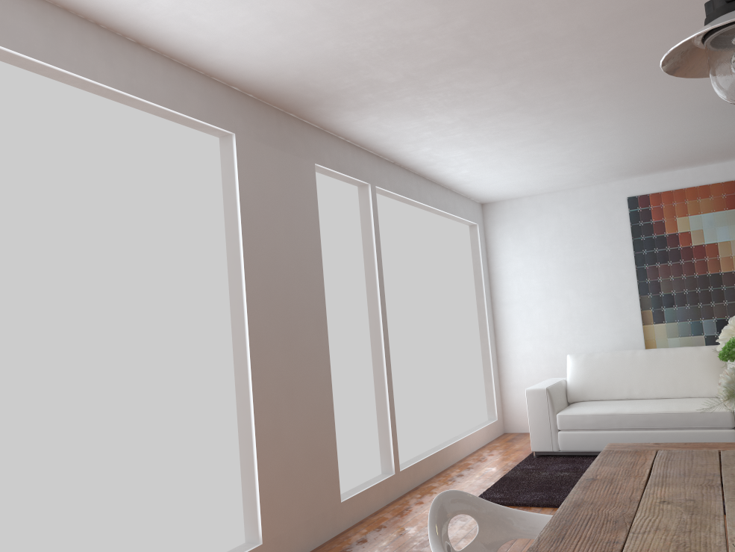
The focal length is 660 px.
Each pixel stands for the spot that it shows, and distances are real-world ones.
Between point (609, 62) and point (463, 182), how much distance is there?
2.67 metres

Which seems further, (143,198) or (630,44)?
(143,198)

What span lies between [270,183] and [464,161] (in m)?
2.22

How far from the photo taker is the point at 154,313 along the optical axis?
316 inches

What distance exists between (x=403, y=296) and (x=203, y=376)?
2.78m

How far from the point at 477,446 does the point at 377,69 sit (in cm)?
404

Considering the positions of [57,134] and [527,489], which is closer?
[527,489]

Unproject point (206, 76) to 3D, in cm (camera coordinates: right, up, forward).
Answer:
(-81, 100, 331)

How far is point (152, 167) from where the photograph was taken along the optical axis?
315 inches

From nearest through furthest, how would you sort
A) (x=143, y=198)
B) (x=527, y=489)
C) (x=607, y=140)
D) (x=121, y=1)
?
(x=121, y=1) → (x=527, y=489) → (x=607, y=140) → (x=143, y=198)

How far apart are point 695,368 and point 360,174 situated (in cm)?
330

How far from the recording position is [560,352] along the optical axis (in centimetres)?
689

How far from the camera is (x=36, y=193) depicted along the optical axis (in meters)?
7.26

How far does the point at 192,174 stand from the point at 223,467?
11.7 feet

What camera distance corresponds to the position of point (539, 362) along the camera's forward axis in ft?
22.9

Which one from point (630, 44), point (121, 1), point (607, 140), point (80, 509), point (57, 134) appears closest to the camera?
point (121, 1)

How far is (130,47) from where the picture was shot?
9.45ft

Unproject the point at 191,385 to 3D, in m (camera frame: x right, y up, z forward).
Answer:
(-2.14, -1.33, 8.05)

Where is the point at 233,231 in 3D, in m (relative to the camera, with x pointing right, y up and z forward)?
(-0.69, 0.23, 3.44)

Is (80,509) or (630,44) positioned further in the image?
(80,509)

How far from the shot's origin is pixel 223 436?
26.1 ft

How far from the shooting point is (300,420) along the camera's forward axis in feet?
12.1

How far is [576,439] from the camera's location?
17.7ft
